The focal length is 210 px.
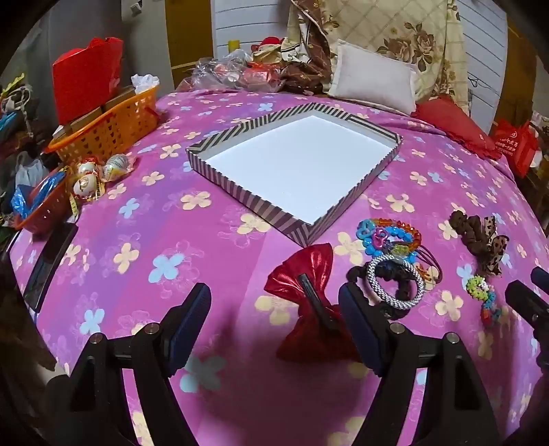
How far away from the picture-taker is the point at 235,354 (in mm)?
143

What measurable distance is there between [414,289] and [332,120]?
1.303ft

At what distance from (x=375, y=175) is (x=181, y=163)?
30.9 centimetres

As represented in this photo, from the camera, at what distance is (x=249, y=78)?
2.365 feet

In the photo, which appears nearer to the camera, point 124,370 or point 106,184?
point 124,370

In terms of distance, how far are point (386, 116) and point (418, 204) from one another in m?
0.412

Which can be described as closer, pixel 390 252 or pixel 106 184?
pixel 390 252

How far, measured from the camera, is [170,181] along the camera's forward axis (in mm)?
291

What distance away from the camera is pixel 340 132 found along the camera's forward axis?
0.394 m

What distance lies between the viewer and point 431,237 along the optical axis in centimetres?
21.7

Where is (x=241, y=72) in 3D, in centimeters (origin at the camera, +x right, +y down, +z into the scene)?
(-14.4, -68.8, 72.7)

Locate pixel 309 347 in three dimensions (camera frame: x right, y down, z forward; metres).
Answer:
(0.026, 0.085, 0.136)

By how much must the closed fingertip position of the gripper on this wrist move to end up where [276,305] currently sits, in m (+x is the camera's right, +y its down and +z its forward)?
(0.002, 0.029, 0.041)

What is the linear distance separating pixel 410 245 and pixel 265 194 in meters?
0.183

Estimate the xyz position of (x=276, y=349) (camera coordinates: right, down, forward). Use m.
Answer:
(0.002, 0.093, 0.146)

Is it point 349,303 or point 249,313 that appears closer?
point 349,303

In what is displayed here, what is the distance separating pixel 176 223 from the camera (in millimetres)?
234

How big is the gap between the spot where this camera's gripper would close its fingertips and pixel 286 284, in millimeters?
43

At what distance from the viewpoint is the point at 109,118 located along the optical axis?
298 millimetres

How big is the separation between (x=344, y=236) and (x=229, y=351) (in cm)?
16.1

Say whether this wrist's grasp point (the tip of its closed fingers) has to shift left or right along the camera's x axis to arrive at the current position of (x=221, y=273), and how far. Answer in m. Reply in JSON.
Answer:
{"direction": "left", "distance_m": 0.050}

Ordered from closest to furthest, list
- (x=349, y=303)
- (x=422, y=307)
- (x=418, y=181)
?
(x=349, y=303) < (x=422, y=307) < (x=418, y=181)

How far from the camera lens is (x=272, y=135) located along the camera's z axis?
0.370 meters

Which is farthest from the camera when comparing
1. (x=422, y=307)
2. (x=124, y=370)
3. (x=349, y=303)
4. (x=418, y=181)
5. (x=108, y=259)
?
(x=418, y=181)

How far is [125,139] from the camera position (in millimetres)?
376

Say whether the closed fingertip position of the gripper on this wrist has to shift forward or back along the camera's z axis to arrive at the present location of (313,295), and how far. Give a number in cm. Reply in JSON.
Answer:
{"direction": "forward", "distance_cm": 2.6}

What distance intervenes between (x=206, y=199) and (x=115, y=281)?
153 mm
